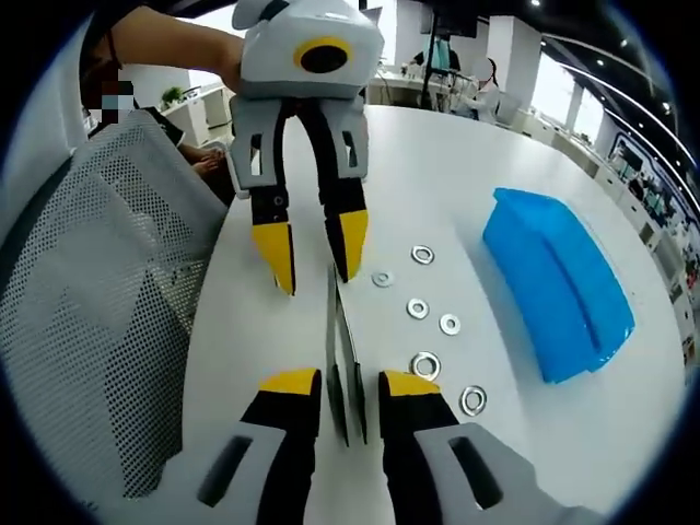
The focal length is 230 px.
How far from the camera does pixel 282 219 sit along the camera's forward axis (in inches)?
5.00

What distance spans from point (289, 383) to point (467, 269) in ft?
0.52

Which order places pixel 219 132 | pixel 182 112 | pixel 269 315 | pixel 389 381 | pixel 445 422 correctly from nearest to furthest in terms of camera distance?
1. pixel 445 422
2. pixel 389 381
3. pixel 269 315
4. pixel 182 112
5. pixel 219 132

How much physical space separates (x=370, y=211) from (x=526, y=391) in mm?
203

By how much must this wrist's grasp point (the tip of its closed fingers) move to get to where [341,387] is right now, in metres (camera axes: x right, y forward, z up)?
(-0.010, -0.008, -0.006)

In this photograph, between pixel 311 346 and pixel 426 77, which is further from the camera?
pixel 426 77

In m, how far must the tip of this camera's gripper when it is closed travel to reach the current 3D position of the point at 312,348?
0.03

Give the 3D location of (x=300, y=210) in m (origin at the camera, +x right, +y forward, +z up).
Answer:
(-0.049, 0.215, 0.055)

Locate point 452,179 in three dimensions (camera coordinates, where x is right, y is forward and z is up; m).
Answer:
(0.132, 0.268, 0.115)

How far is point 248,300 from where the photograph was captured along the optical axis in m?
0.15

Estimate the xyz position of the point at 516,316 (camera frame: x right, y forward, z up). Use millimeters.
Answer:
(130, 146, -39)

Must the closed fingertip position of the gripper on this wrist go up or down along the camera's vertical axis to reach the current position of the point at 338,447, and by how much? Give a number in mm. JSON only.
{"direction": "down", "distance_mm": 34}

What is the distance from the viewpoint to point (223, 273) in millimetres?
164

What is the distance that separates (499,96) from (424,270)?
230.5 cm

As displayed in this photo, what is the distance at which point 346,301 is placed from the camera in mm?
154

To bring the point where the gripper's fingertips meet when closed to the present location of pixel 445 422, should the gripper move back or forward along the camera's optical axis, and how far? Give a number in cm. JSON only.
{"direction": "back", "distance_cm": 6.4}

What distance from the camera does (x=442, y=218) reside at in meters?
0.21

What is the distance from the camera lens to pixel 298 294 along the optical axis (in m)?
0.16

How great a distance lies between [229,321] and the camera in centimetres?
14.0

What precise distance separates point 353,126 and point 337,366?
150 millimetres

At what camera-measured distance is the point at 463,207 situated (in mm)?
230

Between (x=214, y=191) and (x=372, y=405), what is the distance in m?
0.74

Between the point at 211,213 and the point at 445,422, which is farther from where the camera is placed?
the point at 211,213

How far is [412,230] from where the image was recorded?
20.1 cm

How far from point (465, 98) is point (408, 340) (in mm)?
2320

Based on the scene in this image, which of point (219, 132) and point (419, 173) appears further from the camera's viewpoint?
point (219, 132)

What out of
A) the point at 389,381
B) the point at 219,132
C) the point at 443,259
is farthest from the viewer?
the point at 219,132
